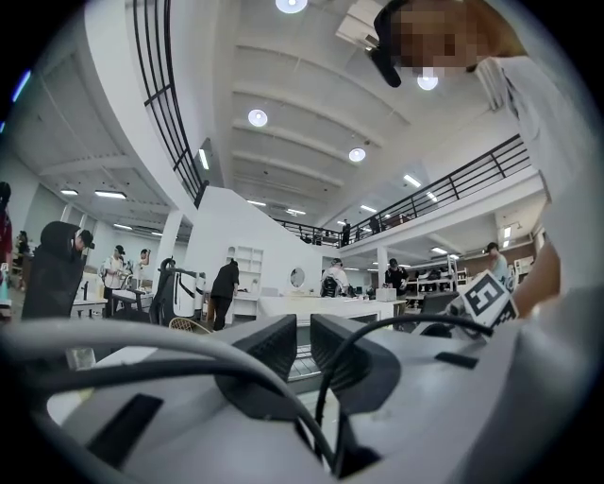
The nearer to the camera, of the spot at pixel (326, 223) and the spot at pixel (268, 164), is the spot at pixel (268, 164).
The camera is separated from the spot at pixel (181, 226) by 3.44m.
For the spot at pixel (414, 235) versus the spot at pixel (244, 126), the deeper object is the spot at pixel (244, 126).
